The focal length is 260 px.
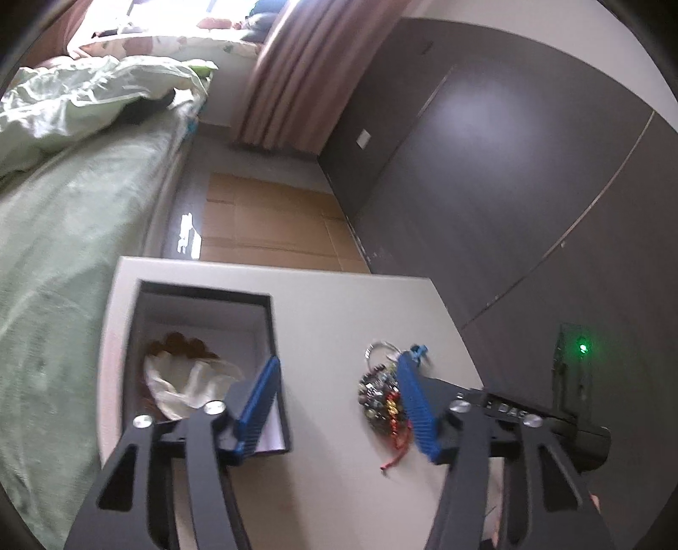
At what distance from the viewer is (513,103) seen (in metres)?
0.512

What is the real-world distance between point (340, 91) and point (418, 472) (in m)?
1.671

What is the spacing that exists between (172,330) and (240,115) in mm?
1440

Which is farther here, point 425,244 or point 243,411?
point 425,244

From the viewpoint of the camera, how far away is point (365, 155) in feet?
3.846

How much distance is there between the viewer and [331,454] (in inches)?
7.62

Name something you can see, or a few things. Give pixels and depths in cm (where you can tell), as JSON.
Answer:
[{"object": "green blanket", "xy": [64, 254]}, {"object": "open black box", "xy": [204, 292], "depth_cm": 17.6}, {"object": "dark wardrobe", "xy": [509, 169], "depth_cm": 57.8}, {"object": "white cloth", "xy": [187, 381], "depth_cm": 15.3}, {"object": "white tabletop", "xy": [339, 305], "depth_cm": 30.7}]

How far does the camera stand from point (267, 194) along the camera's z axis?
1.155 meters

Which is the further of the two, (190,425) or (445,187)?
(445,187)

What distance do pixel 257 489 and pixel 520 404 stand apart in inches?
7.95

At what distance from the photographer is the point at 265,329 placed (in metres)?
0.185

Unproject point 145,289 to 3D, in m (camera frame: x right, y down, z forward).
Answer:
(-0.140, -0.001, 0.151)

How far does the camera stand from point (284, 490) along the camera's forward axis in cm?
15.7

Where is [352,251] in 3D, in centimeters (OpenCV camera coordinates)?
(6.0, -17.4, 116.3)

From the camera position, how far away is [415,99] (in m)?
0.867

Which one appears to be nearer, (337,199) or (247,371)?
(247,371)

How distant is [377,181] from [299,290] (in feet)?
3.158

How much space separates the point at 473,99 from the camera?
63.4 centimetres
